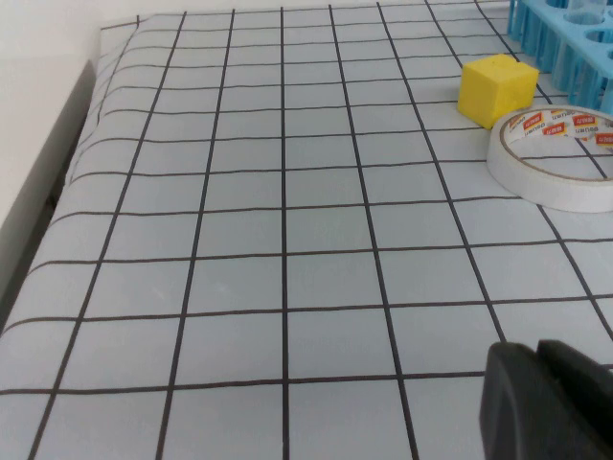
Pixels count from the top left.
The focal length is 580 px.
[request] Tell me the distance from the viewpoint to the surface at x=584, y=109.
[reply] 40.0 cm
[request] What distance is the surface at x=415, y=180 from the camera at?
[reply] 37.4 cm
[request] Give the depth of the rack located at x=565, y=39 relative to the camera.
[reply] 42.5 cm
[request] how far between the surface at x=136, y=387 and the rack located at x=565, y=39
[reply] 37.4 cm
